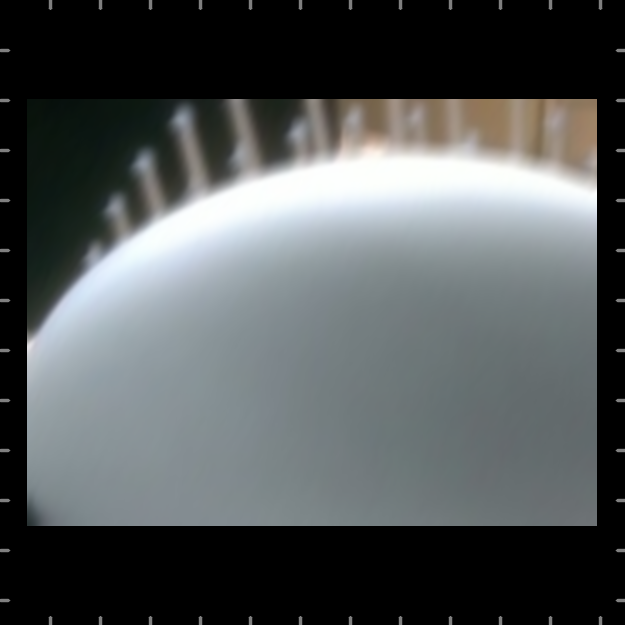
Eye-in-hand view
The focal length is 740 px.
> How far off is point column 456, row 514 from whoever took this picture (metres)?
0.07 m
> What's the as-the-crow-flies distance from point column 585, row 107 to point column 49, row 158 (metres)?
1.05 m
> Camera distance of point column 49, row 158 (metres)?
1.31 m
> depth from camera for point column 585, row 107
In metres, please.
1.53 m
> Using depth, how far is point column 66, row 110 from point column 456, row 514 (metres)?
1.35 m
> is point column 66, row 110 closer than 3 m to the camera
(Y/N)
Y
